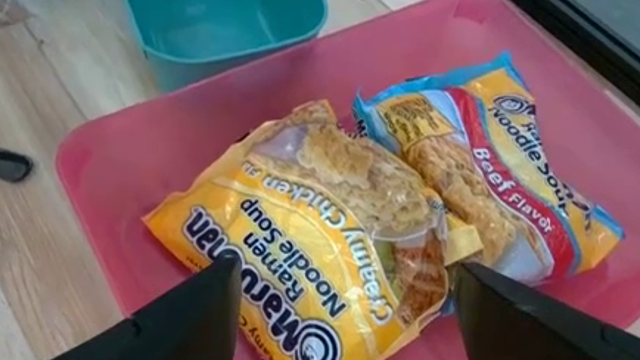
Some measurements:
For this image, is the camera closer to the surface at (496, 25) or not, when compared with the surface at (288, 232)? No
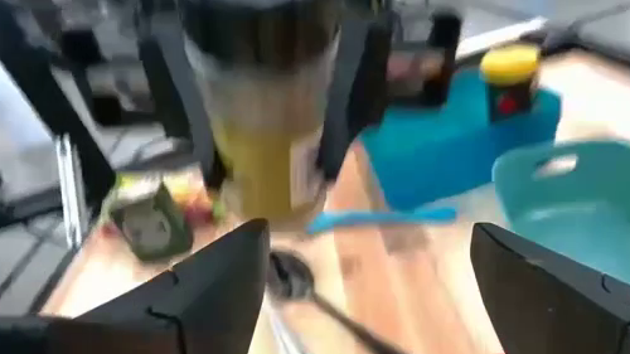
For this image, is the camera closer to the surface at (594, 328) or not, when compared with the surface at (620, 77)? Yes
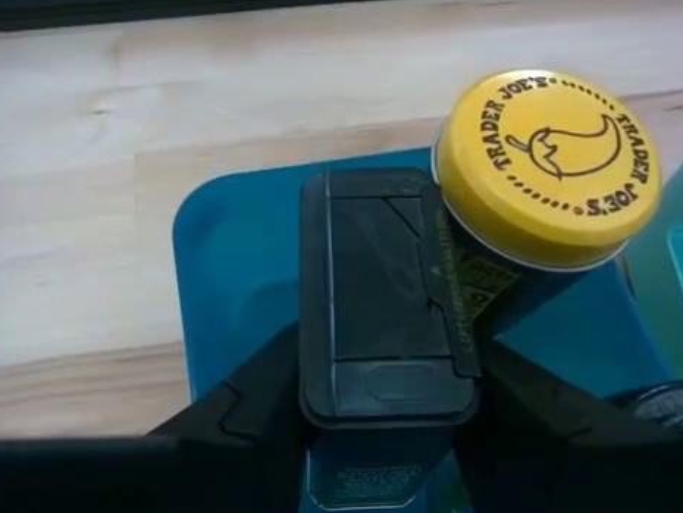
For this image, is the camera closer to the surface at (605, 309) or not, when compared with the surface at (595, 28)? Yes
